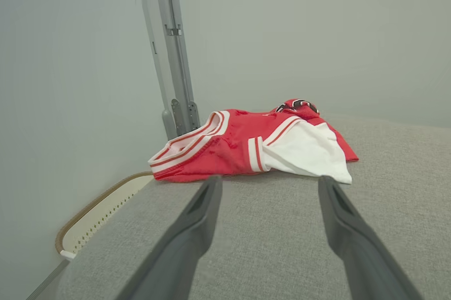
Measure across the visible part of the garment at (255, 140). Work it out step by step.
Actual span ≈ 27.1 cm
Edges: (171, 140), (345, 141)
Span in the image = sqrt((345 - 171)^2 + (141 - 140)^2) = 174 px
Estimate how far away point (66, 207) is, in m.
0.53
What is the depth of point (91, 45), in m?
0.53
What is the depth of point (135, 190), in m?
0.70
